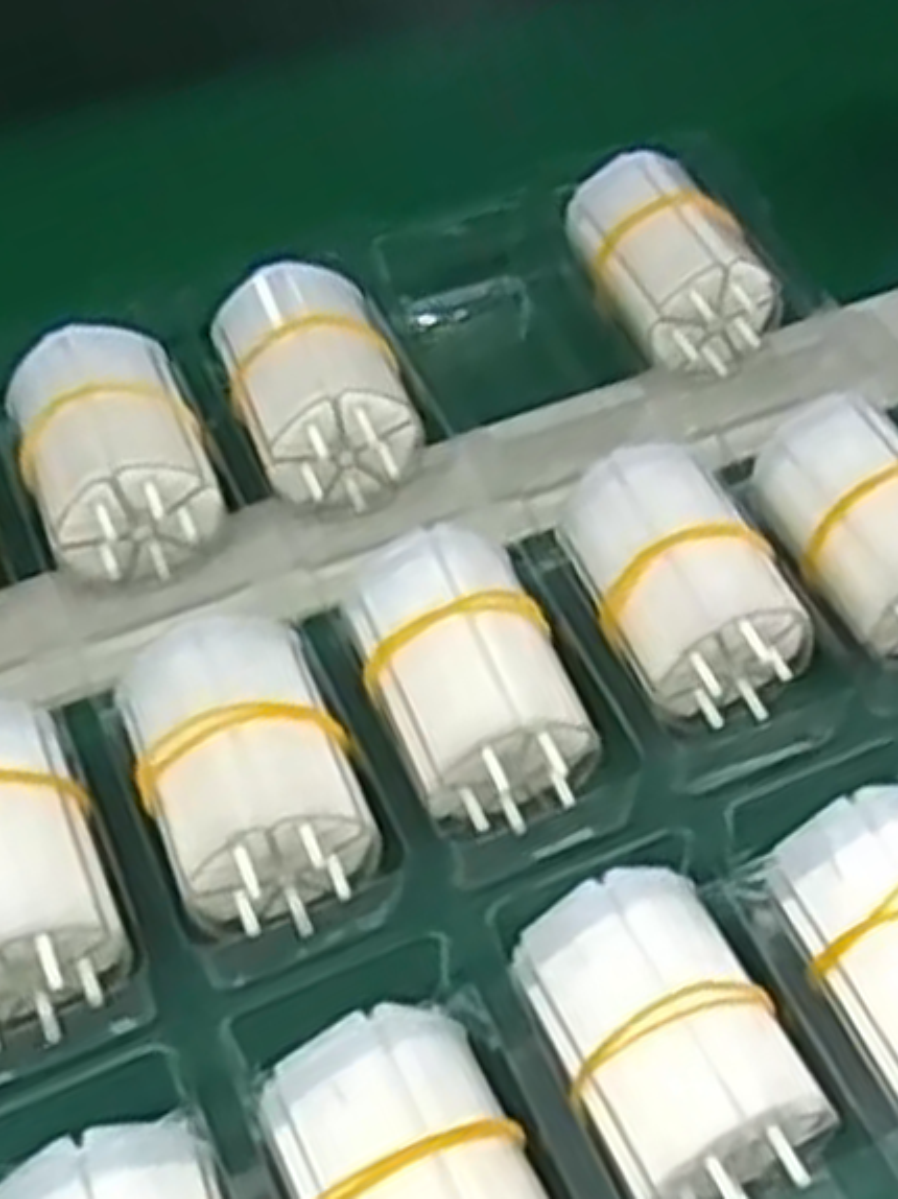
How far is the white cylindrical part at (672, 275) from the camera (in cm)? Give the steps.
Edge pixels: (595, 170), (747, 356)
Actual span ≈ 6.4 cm
Span in the image = √((747 - 595)² + (356 - 170)²) = 240 px
Focal length ≈ 1630 px
Depth = focal length · actual span / span in the image = 1630 · 6.4 / 240 = 43.5 cm
